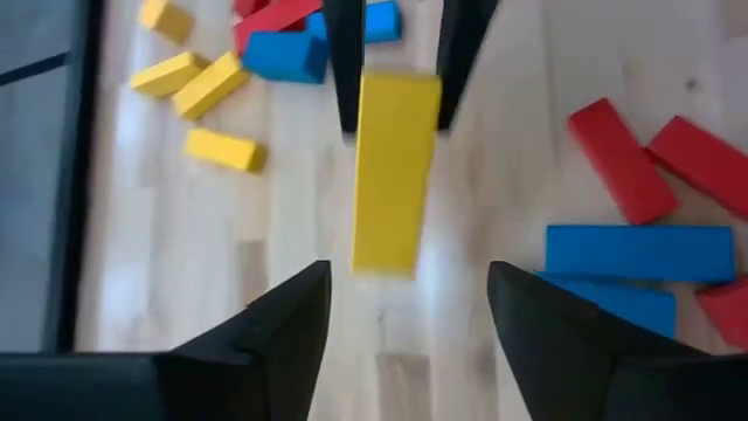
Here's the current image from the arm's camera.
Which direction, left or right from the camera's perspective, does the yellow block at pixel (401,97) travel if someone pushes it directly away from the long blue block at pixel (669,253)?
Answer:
Left
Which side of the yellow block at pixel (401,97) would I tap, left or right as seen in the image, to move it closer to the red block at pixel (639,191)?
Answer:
Left
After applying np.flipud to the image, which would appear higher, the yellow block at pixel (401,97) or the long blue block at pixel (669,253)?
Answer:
The long blue block
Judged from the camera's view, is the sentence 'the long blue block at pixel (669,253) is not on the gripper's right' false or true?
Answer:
False
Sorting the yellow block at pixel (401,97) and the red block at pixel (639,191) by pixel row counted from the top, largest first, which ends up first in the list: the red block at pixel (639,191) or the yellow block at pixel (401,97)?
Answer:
The red block
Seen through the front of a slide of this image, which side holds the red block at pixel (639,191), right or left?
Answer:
Right
